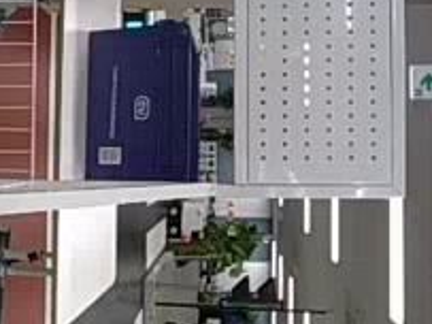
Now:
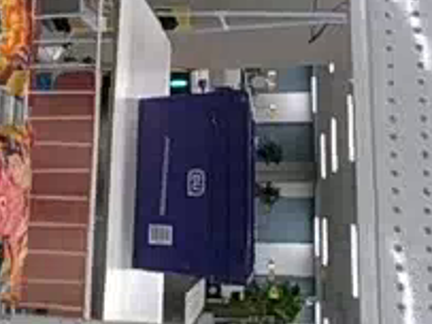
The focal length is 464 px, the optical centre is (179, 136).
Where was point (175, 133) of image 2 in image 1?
[122, 62]
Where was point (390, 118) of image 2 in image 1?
[261, 19]
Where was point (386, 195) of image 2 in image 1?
[255, 78]
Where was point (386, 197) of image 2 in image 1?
[255, 79]
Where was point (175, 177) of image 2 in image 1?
[123, 103]
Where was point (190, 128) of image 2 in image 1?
[136, 58]
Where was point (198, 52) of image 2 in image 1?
out of view
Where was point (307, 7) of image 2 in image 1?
out of view
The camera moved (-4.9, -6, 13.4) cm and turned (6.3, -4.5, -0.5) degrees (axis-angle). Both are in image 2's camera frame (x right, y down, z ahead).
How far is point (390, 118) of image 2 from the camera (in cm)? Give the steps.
Match in image 1: (261, 19)
Lens distortion: small
With the camera's turn undone = (261, 19) rotated by (-6.3, 4.5, 0.5) degrees = (298, 71)
Parallax in x = 298 - 390 = -92 px
Pixels from centre = 298 - 179 = 119 px
Depth = (focal length * move right - pixels from centre * move ahead) / parallax = (464 * (-4.9) - 119 * 13.4) / (-92) = (-2273.6 - 1594.6) / (-92) = -3868.2 / (-92) = 42.0 cm
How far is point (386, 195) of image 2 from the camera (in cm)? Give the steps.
Match in image 1: (255, 78)
Lens distortion: small
With the camera's turn undone = (255, 78) rotated by (-6.3, 4.5, 0.5) degrees = (293, 130)
Parallax in x = 293 - 386 = -93 px
Pixels from centre = 293 - 179 = 114 px
Depth = (focal length * move right - pixels from centre * move ahead) / parallax = (464 * (-4.9) - 114 * 13.4) / (-93) = (-2273.6 - 1527.6) / (-93) = -3801.2 / (-93) = 40.9 cm
